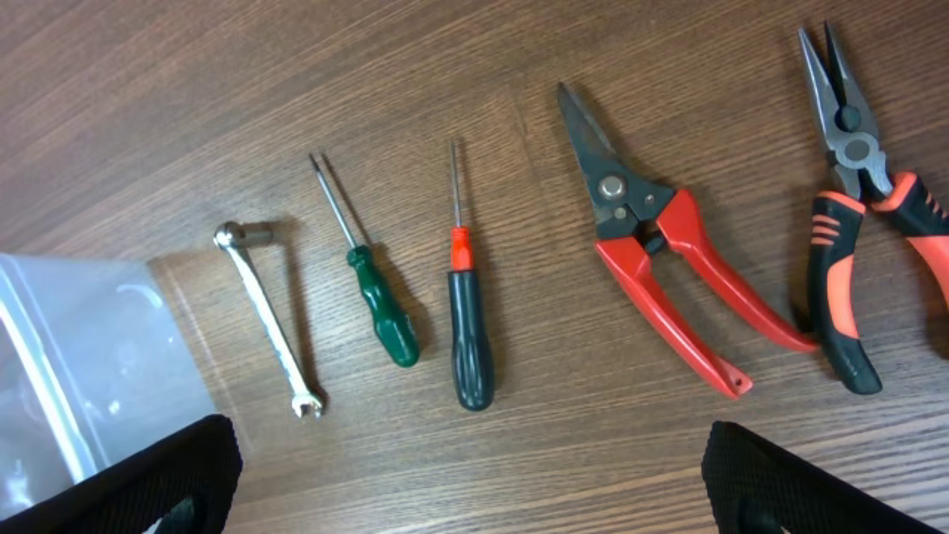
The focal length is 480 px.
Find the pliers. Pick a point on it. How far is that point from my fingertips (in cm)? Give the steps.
Where the fingertips would meet: at (469, 442), depth ≈ 9.5 cm
Pliers: at (633, 202), depth ≈ 23.4 cm
Ahead = object depth - fingertip depth = 23.4 - 9.5 = 13.9 cm
Right of the fingertips ≈ 8.0 cm
Down from the fingertips ≈ -6.5 cm
Distance = sqrt(ahead^2 + right^2 + down^2) = sqrt(13.9^2 + 8.0^2 + (-6.5)^2) = 17.3 cm
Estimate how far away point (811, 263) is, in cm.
21.7
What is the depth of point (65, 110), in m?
0.345
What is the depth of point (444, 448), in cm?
27.9
